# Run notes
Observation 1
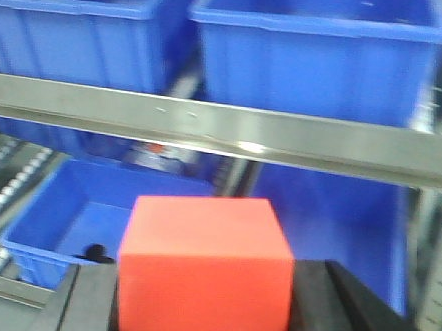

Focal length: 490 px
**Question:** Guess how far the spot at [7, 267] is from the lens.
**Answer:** It's 144.2 centimeters away.

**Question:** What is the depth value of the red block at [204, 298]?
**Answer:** Somewhere near 9.9 centimeters.

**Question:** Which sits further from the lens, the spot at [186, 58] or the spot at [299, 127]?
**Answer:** Farther: the spot at [186, 58]

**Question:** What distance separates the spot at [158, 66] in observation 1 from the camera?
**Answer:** I'd say 86.7 centimeters.

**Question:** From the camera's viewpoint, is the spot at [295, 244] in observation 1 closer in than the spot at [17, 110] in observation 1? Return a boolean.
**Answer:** false

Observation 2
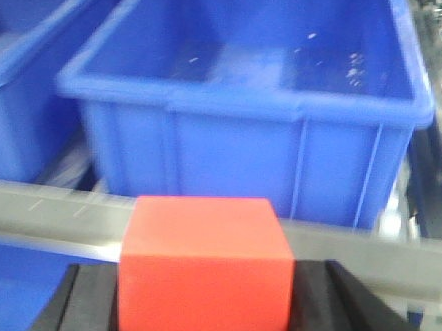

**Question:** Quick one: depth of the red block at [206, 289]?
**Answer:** The depth is 10.2 centimeters.

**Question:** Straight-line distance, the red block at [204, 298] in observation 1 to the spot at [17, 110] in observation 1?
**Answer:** My estimate is 96.3 centimeters.

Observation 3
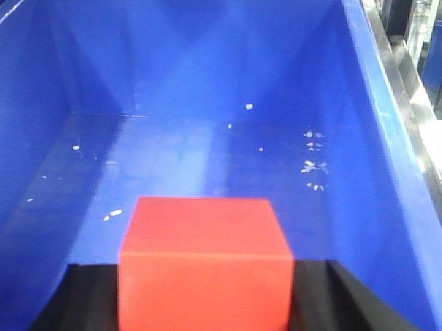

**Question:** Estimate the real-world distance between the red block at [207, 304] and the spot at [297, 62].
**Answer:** Approximately 49.6 centimeters.

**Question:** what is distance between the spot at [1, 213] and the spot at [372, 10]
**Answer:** It comes to 70.4 centimeters.

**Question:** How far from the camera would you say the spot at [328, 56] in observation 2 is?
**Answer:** Maybe 87.3 centimeters.

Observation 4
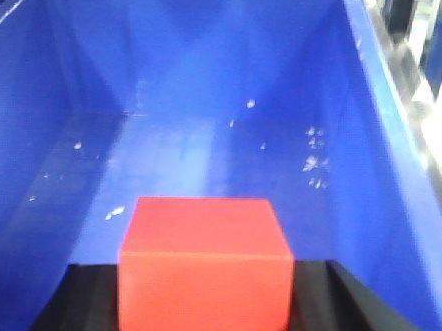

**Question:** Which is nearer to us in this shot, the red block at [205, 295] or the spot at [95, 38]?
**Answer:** That's the red block at [205, 295].

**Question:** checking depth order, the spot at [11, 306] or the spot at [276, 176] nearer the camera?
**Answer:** The spot at [11, 306] is closer.

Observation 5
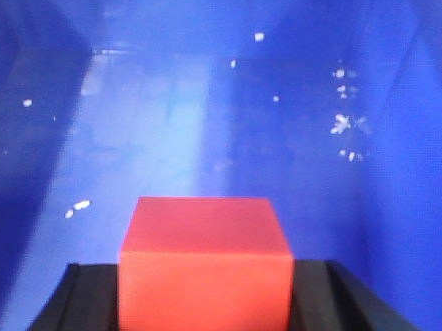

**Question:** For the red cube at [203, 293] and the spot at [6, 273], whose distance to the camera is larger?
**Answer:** The spot at [6, 273], by depth.

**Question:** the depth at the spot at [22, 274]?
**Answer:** 32.6 centimeters, roughly.

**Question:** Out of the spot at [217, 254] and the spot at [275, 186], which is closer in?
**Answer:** The spot at [217, 254] is nearer.

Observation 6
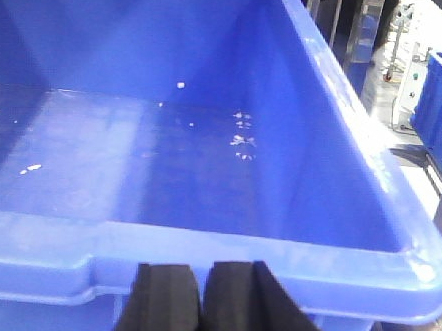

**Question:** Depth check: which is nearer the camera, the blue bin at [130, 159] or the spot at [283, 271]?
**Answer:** The spot at [283, 271] is nearer.

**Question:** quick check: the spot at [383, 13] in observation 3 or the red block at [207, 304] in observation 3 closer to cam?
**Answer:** The red block at [207, 304] in observation 3 is closer.

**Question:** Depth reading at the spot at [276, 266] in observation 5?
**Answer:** 10.0 centimeters.

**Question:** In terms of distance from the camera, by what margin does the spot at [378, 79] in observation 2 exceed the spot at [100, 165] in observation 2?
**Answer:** About 11.6 centimeters.

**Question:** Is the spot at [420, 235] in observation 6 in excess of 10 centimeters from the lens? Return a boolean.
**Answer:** true

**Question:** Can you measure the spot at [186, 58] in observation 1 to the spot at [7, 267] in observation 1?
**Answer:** 87.8 centimeters or so.

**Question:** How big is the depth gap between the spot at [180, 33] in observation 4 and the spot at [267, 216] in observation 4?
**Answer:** Depth difference is 43.2 centimeters.

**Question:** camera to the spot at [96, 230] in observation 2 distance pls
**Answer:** 56.5 centimeters from the camera.

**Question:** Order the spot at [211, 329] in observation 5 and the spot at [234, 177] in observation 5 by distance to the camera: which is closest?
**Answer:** The spot at [211, 329] in observation 5 is closest.

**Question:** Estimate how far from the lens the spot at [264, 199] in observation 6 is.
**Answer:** I'd say 43.6 centimeters.

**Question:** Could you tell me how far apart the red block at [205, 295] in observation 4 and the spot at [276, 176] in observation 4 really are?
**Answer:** 43.9 centimeters

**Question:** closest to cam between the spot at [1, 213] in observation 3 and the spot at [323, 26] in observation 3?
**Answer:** It's the spot at [1, 213] in observation 3.

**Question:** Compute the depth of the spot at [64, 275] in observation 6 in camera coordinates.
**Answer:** That's 14.3 centimeters.

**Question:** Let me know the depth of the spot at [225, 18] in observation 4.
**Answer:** Maybe 54.2 centimeters.

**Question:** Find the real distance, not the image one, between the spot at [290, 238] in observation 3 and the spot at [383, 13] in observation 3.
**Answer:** It comes to 57.5 centimeters.

